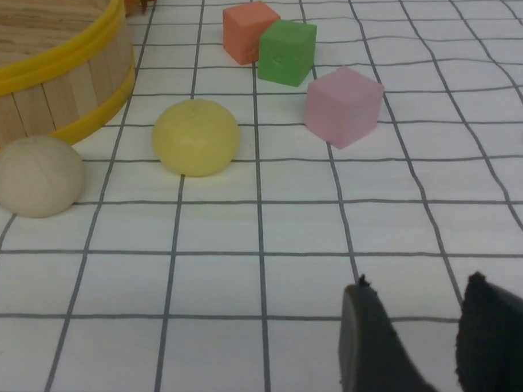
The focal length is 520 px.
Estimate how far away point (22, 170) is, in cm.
29.4
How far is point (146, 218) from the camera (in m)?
0.304
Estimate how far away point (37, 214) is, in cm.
30.8
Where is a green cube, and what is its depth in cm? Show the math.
Location: (288, 38)
Edge pixels: (283, 84), (289, 21)
Span in the image = √((289 − 283)² + (84 − 21)²) = 63 px
Real span ≈ 4.7 cm
Distance from the camera = focal length × real span / span in the image = 520 × 4.7 / 63 = 38.8 cm
